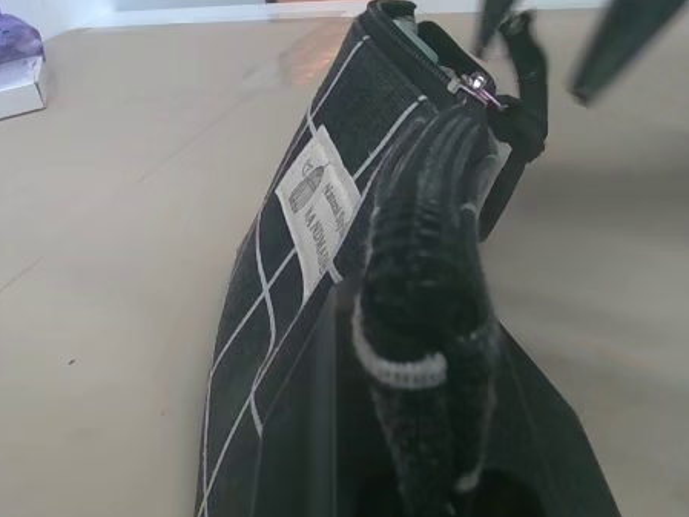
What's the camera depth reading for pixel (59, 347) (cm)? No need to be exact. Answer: 23
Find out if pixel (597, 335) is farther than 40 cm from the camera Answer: No.
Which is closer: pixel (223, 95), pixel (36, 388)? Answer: pixel (36, 388)
